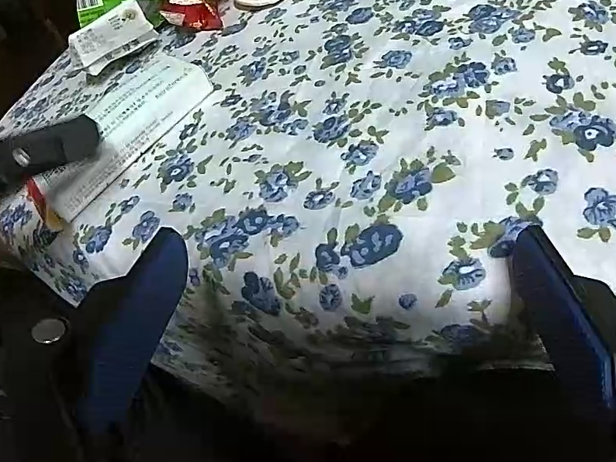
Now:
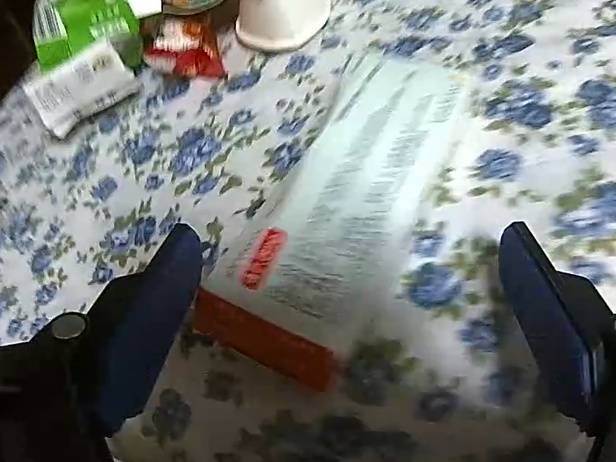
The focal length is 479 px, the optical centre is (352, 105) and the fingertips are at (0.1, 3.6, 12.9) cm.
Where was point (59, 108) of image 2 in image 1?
[95, 51]
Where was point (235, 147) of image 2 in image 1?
[221, 68]
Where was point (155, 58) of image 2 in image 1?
[169, 12]
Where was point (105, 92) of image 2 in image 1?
[131, 40]
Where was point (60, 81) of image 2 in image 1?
[97, 29]
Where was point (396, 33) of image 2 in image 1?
out of view
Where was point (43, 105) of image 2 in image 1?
[83, 48]
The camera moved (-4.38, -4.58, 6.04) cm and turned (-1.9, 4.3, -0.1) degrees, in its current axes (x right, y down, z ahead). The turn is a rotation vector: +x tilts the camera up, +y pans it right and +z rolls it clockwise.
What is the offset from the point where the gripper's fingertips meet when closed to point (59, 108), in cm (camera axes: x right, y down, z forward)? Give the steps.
Same point in image 1: (95, 51)
Lens distortion: too large to triangulate
Depth by eye: about 20.2 cm
Right of the camera: about -14.3 cm
Down from the camera: about 0.1 cm
Offset = (right, down, depth) - fingertips = (-14.3, 0.1, 20.2) - (0.1, 3.6, 12.9) = (-14.4, -3.5, 7.3) cm
Between the fingers? no
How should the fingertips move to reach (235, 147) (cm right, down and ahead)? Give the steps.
Same point in image 1: (221, 68)
Lens distortion: small
Corrected for the turn = (221, 68) rotated by (1.9, -4.3, 0.1) degrees = (181, 51)
Shift in y = 51 - 147 = -96 px
Pixels from centre = 51 - 105 = -54 px
Depth = (focal length * move down - pixels from centre * move ahead) / shift = (479 * (-4.58) - (-54) * 6.04) / (-96) = (-2193.82 - (-326.16)) / (-96) = -1867.66 / (-96) = 19.5 cm
Right of the camera: about -4.9 cm
Down from the camera: about 1.7 cm
Offset = (right, down, depth) - fingertips = (-4.9, 1.7, 19.5) - (0.1, 3.6, 12.9) = (-5.0, -1.9, 6.6) cm
Between the fingers? no
